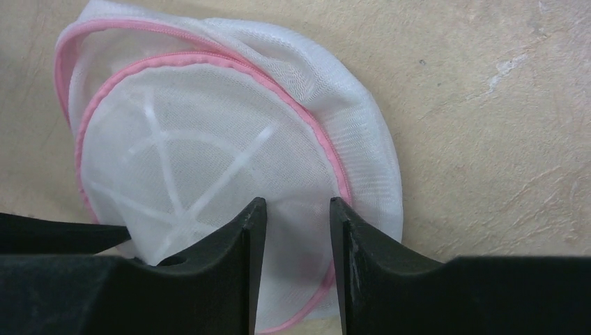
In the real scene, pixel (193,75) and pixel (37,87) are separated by fifteen centimetres, point to point.
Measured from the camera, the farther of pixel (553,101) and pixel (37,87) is pixel (37,87).
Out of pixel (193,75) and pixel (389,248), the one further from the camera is pixel (193,75).
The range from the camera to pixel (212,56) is fourteen centimetres.
